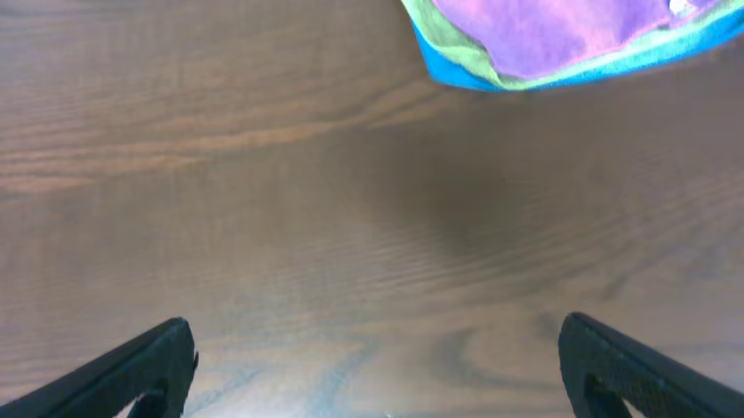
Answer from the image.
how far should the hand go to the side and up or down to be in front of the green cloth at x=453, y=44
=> I'd say 7.1 cm to the right and 6.5 cm up.
